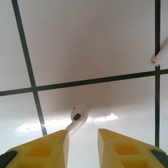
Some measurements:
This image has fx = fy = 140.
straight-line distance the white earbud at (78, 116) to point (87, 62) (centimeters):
5
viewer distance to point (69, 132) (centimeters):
12
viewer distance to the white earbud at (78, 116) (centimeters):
12
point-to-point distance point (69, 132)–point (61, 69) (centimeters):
6
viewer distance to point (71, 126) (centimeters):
12
